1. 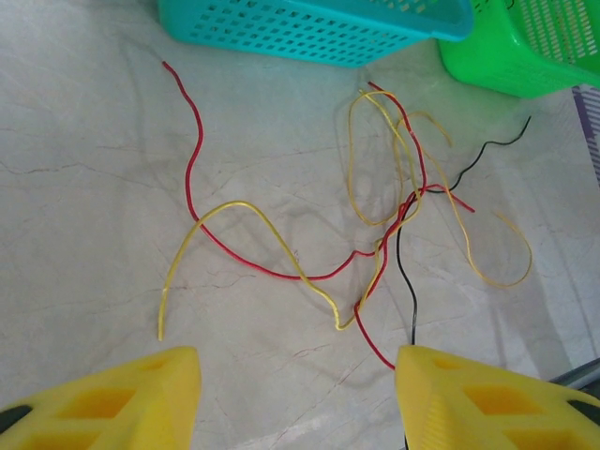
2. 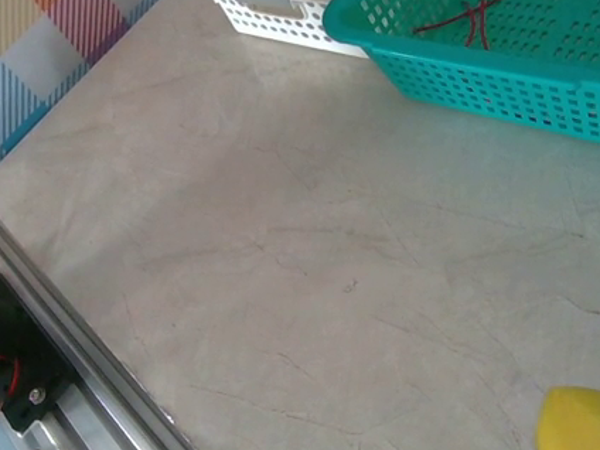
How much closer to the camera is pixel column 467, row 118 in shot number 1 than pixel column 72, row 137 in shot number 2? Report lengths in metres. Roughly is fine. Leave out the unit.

0.21

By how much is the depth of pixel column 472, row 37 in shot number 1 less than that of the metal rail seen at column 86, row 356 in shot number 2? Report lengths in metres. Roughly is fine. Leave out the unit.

0.09

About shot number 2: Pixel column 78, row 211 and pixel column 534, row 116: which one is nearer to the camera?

pixel column 534, row 116

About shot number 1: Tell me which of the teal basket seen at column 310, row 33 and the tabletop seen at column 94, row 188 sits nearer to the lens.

tabletop

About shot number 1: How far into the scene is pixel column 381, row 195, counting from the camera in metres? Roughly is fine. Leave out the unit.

0.35

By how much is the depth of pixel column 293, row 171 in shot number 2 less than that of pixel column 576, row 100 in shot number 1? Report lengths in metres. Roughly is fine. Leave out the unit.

0.18

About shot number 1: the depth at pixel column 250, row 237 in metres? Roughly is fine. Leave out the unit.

0.28

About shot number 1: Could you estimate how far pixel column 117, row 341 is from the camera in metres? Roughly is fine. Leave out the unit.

0.22

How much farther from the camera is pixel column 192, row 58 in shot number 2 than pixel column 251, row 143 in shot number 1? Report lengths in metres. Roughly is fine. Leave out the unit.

0.36

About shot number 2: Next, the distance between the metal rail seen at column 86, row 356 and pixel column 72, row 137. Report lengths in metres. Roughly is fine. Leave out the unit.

0.30

